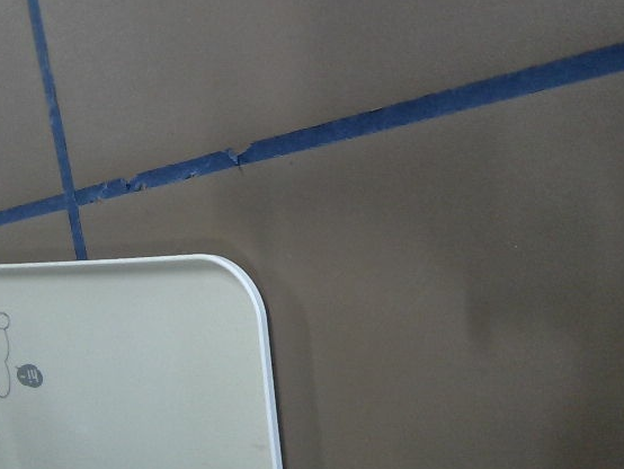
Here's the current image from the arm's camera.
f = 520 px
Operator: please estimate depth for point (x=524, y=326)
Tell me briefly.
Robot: 211 mm from the camera.
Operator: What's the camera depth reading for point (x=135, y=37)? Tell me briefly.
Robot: The depth is 285 mm.
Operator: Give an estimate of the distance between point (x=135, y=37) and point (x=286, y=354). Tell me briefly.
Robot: Just about 190 mm.
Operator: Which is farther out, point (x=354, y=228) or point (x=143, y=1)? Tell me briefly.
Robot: It would be point (x=143, y=1).
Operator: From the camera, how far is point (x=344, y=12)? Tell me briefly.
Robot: 229 mm or so.
